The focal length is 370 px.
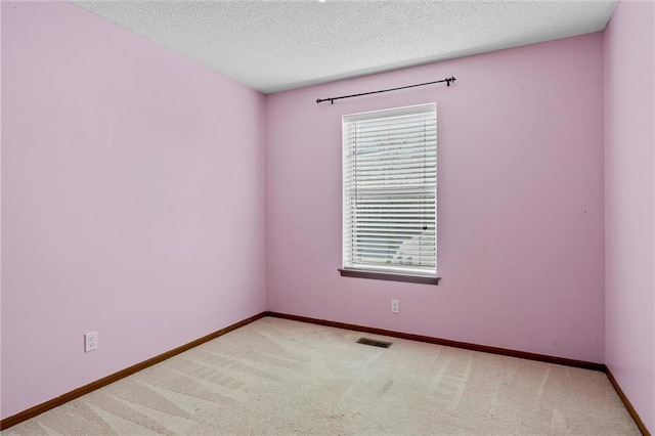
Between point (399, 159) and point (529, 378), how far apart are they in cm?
208

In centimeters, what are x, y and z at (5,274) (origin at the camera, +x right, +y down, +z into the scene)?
(-180, 32, 204)

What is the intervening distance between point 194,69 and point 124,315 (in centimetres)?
215

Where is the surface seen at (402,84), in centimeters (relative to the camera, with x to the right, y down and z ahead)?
(71, -125, 344)

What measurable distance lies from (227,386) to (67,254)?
1.35 m

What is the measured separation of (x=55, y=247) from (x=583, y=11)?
3742 millimetres

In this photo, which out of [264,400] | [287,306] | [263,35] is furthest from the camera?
[287,306]

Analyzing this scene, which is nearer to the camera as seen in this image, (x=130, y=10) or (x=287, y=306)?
(x=130, y=10)

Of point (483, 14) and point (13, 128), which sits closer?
point (13, 128)

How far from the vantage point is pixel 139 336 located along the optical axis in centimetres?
281

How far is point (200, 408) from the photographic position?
2209 millimetres

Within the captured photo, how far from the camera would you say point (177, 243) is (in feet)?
10.3

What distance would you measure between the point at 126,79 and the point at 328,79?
6.05 feet

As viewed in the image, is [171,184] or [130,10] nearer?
[130,10]

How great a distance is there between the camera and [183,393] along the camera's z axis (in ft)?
7.86

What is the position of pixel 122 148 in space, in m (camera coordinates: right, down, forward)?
(-1.50, -0.50, 2.68)

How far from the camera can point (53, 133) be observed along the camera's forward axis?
226cm

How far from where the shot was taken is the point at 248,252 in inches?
157

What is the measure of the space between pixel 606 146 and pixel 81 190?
12.1ft

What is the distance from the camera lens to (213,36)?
2.78m

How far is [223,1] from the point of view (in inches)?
90.7

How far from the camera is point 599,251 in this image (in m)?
2.73

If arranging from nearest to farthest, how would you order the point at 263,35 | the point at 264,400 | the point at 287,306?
the point at 264,400 → the point at 263,35 → the point at 287,306
